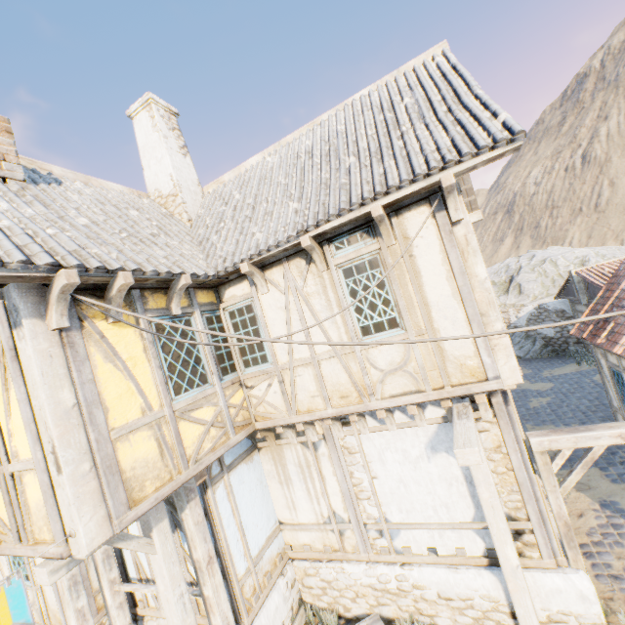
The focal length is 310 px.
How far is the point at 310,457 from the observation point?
6.31m

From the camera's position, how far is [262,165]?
24.4 ft

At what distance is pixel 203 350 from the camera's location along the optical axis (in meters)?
5.47

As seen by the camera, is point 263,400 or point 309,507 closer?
point 263,400

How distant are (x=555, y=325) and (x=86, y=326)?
498 cm

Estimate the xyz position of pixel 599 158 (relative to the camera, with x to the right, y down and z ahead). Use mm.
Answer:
(42191, -22641, 46000)

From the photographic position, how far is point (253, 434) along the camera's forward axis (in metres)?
6.80

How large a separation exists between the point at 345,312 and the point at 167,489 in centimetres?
353

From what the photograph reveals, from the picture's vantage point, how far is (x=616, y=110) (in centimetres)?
4838

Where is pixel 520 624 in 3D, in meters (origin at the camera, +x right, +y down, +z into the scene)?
(3.06, 4.57, 4.58)

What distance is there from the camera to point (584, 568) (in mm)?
4605

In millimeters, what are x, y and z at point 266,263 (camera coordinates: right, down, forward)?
(-831, -884, 5602)

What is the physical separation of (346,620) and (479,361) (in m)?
5.71

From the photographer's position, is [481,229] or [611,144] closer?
[611,144]

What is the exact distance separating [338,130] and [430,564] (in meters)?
8.25

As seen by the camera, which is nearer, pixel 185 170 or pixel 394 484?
pixel 394 484

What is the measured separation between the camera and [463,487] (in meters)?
5.20

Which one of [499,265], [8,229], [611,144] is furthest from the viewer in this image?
[611,144]

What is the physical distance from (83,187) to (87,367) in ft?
14.9

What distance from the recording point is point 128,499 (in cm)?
374

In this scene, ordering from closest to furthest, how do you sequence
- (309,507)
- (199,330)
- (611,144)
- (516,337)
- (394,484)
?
(199,330), (394,484), (309,507), (516,337), (611,144)

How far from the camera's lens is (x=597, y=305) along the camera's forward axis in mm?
9172

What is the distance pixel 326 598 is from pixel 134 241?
7.59 m
